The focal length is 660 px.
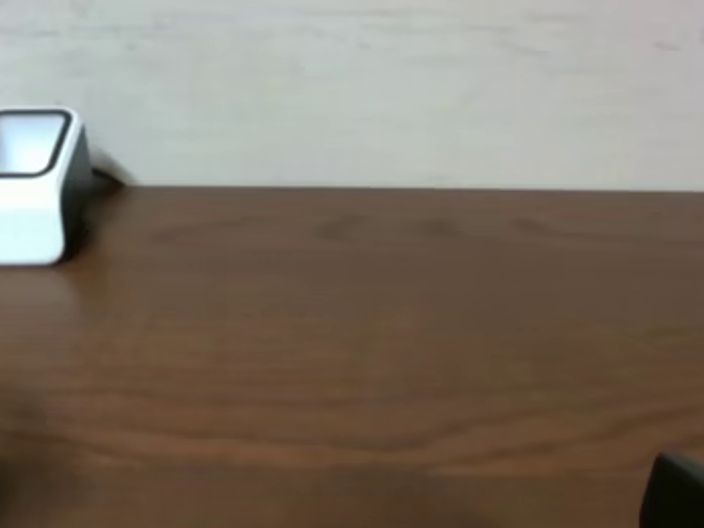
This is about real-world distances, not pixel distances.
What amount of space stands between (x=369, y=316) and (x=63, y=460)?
0.205m

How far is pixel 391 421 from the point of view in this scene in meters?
0.346

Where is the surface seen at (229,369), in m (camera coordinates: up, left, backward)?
(-0.062, 0.072, -0.378)

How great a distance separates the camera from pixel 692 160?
614 mm

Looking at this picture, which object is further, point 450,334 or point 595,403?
point 450,334

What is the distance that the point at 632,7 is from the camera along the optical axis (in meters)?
0.549

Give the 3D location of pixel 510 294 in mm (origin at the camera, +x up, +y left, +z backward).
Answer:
(-21, -108, -462)

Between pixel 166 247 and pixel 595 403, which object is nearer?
pixel 595 403

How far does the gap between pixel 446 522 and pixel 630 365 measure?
0.171m

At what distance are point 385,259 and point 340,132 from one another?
149 millimetres

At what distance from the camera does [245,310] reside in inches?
16.94

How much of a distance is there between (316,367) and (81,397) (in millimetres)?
133

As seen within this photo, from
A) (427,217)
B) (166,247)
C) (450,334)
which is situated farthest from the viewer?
(427,217)

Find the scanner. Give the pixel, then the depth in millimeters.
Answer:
(15,185), 446 millimeters

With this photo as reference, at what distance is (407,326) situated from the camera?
0.424 m

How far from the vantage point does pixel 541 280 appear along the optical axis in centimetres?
48.0

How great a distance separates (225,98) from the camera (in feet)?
1.867

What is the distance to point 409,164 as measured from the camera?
0.606 m
